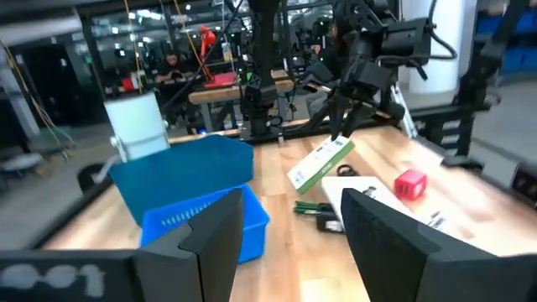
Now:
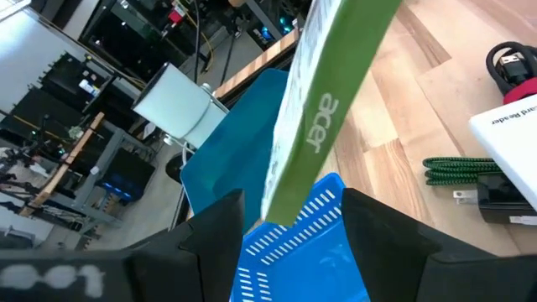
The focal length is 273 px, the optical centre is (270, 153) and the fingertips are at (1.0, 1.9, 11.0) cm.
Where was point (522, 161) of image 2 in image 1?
[336, 196]
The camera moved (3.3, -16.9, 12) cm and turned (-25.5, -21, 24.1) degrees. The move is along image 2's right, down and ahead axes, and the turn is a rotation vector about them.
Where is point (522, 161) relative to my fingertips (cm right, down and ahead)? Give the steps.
In image 1: (336, 196)
Lens distortion: small
Without the rotation = (336, 196) rotated by (25.5, 21, -24.1) degrees = (451, 5)
Shift in y = 5 - 161 = -156 px
Pixels from centre = 5 - 153 = -148 px
Depth = (focal length × move down - pixels from centre × move ahead) / shift = (273 × (-16.9) - (-148) × 12) / (-156) = (-4613.7 - (-1776)) / (-156) = -2837.7 / (-156) = 18.2 cm
Right of the camera ≈ 17.1 cm
Down from the camera ≈ 0.5 cm
From the fingertips = (right, down, depth) - fingertips = (17.1, 0.5, 18.2) - (1.0, 1.9, 11.0) = (16.1, -1.4, 7.2) cm
Would closing now pinch that exact spot? no
